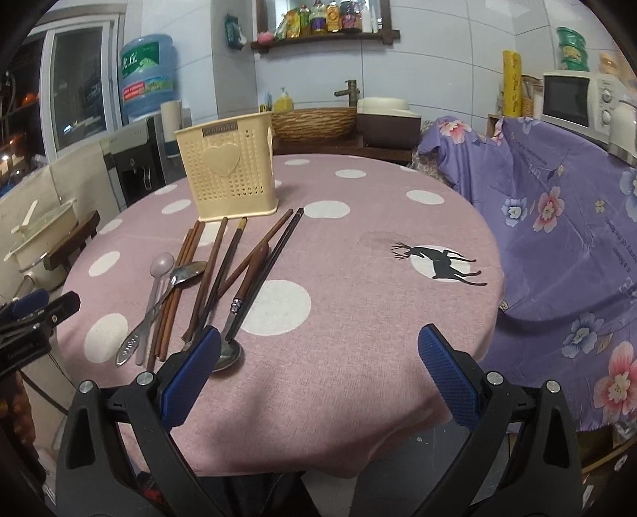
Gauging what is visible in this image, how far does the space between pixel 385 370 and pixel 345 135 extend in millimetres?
956

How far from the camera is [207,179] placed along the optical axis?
1.073ft

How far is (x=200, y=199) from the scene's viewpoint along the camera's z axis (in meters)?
0.347

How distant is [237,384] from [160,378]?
98 millimetres

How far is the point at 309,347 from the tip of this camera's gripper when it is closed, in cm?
5.6

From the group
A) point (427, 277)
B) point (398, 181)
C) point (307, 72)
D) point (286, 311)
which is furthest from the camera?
point (307, 72)

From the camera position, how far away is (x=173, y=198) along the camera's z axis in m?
0.495

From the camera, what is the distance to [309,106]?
1.140 meters

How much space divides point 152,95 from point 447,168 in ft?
3.889

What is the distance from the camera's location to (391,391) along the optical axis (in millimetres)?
140

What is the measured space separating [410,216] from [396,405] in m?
0.275

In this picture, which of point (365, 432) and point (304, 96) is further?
point (304, 96)

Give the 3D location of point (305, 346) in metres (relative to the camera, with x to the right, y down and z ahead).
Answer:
(-0.010, 0.068, 0.176)

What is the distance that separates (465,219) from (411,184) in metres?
0.162

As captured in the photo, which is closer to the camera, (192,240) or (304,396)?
(304,396)

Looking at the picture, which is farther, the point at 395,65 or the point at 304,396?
the point at 395,65

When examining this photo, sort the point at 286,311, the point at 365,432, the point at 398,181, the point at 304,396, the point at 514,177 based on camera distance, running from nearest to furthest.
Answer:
the point at 365,432 < the point at 304,396 < the point at 286,311 < the point at 398,181 < the point at 514,177

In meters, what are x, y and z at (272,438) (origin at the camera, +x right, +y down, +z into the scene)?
(-0.028, 0.111, 0.117)

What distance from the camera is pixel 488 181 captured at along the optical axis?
0.687 metres

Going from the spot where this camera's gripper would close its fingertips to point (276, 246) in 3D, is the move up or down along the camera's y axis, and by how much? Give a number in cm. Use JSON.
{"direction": "up", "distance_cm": 4.9}

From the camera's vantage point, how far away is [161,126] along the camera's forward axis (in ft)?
2.388

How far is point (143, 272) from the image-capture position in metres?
0.263

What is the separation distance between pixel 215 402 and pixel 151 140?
38.96 inches

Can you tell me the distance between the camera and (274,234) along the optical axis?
316 millimetres

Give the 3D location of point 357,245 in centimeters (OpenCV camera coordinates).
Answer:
(4.5, -1.3, 28.4)

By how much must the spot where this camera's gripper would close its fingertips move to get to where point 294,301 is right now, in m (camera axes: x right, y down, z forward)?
(-0.023, 0.003, 0.088)

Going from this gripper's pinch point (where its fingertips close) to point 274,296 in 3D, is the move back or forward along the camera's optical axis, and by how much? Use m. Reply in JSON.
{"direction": "forward", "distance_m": 0.093}
